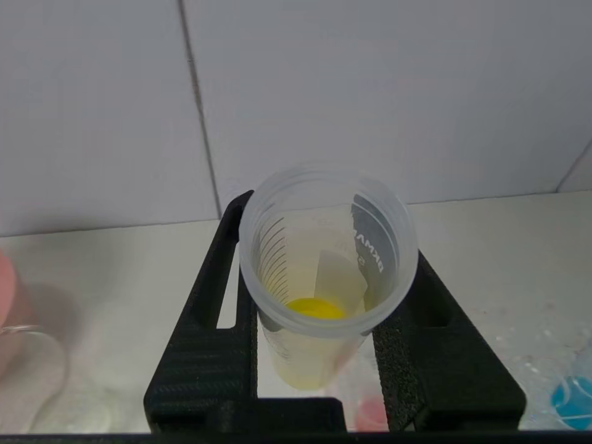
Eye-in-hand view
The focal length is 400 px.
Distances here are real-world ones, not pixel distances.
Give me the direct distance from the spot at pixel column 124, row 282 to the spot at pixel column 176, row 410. It's about 38.2 cm.
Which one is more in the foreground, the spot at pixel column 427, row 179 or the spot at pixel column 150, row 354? It looks like the spot at pixel column 150, row 354 is nearer.
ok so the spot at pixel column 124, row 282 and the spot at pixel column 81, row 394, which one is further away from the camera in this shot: It's the spot at pixel column 124, row 282.
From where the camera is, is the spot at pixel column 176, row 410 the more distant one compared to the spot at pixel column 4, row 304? no
